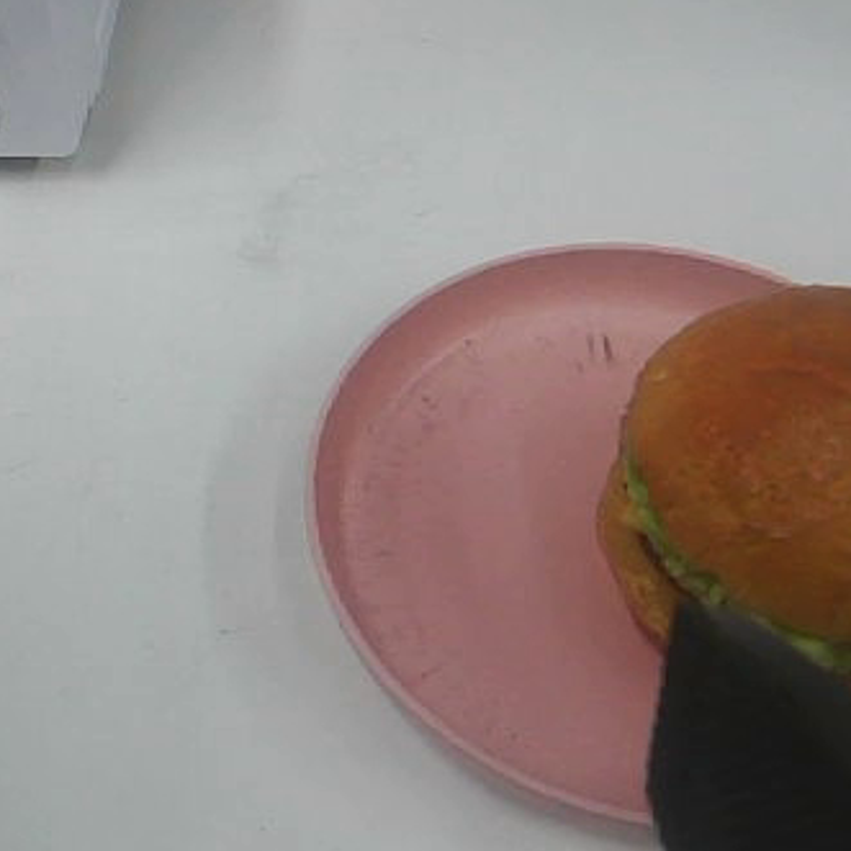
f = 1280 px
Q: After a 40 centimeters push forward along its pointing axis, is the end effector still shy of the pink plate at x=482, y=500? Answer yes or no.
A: no
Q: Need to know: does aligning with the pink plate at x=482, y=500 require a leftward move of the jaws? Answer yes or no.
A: no
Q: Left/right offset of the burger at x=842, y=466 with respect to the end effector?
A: right 13.5 centimeters
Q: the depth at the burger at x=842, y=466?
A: about 31.3 centimeters
